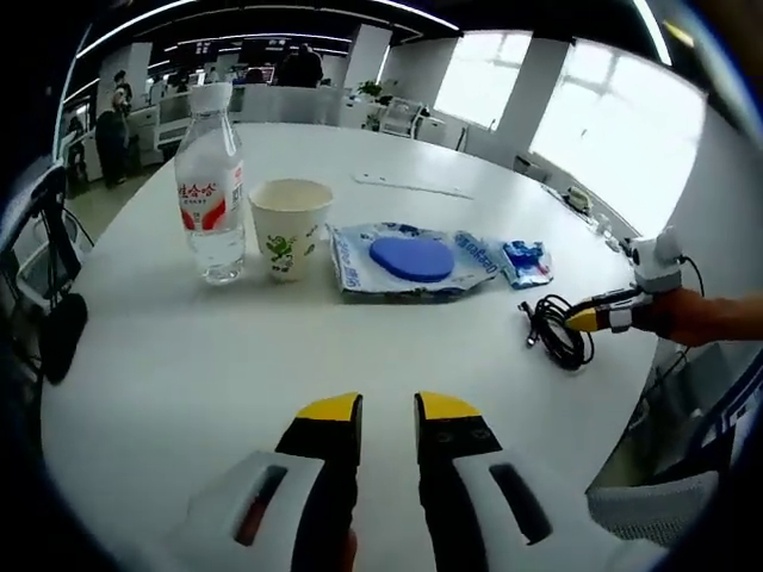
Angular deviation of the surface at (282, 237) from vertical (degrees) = 4°
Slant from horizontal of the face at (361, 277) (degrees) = 15°
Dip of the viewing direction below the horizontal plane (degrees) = 43°
